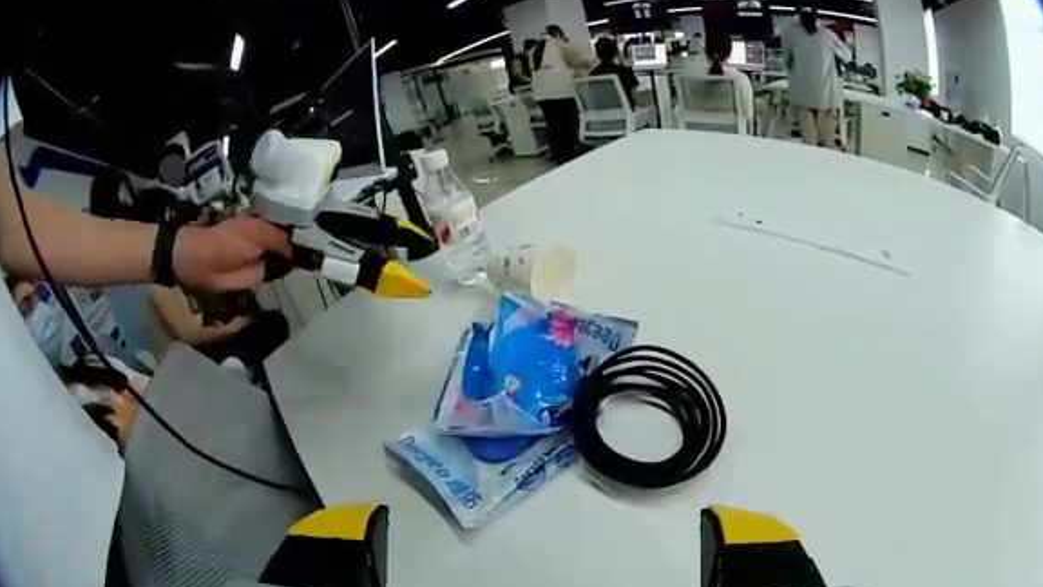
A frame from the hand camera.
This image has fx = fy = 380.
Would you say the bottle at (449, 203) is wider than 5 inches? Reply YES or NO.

NO

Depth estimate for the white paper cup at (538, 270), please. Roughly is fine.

About 15 inches

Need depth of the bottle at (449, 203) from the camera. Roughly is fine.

About 17 inches

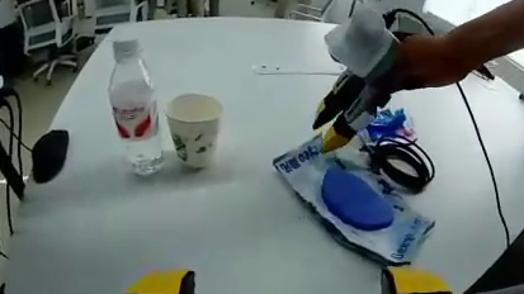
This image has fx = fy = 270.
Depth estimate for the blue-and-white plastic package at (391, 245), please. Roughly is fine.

About 11 inches

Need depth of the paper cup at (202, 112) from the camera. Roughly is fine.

About 13 inches

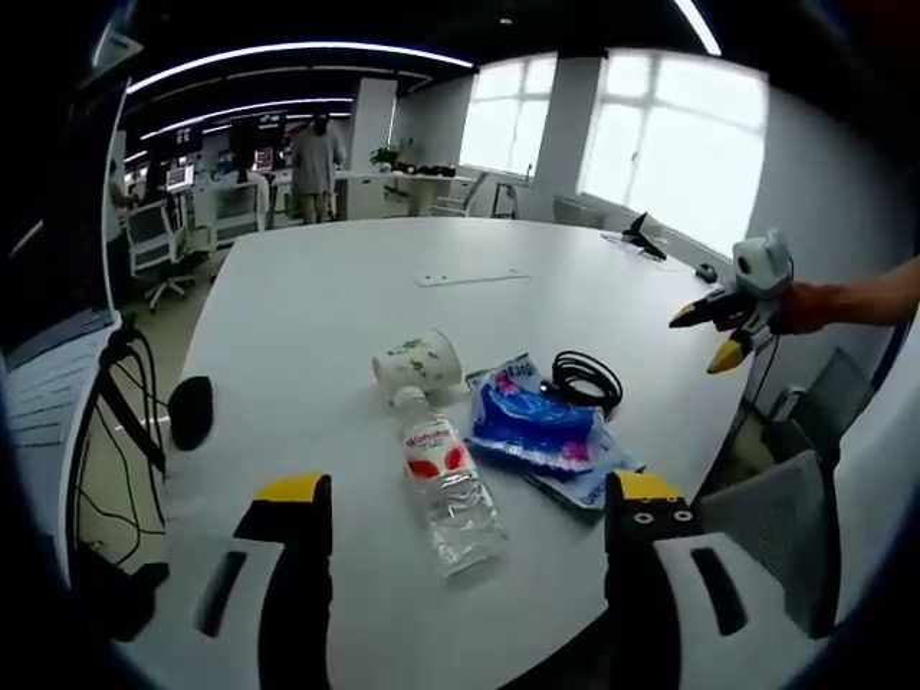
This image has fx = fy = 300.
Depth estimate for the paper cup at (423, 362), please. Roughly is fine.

About 12 inches

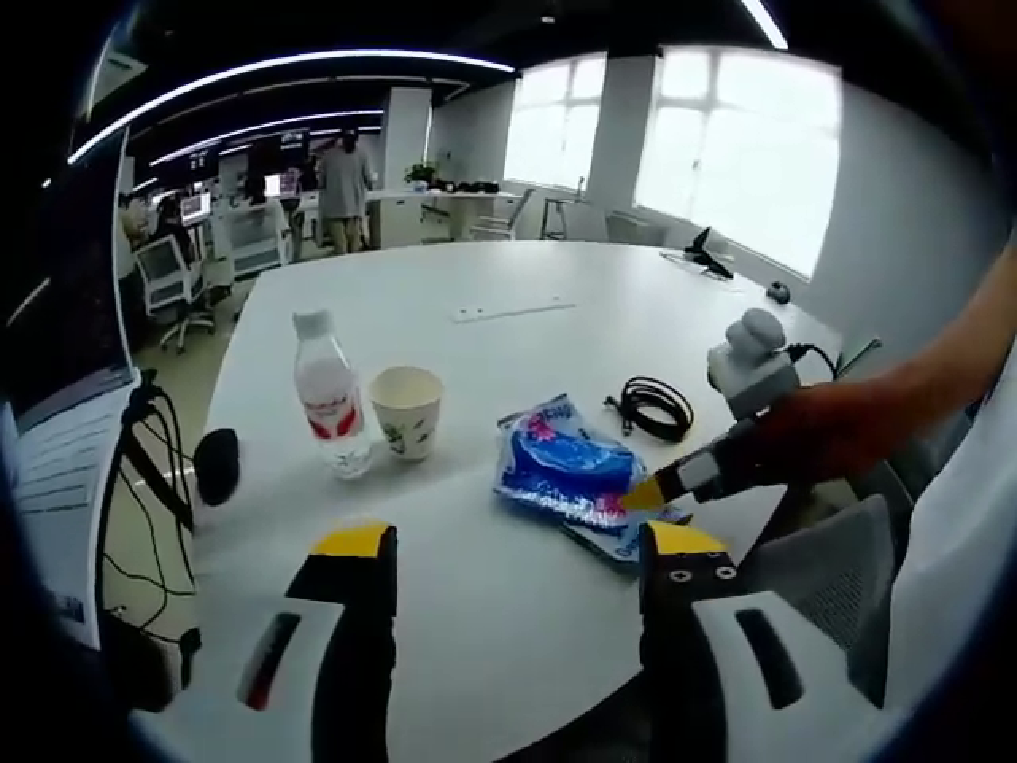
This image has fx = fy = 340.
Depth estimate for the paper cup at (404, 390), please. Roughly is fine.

About 13 inches

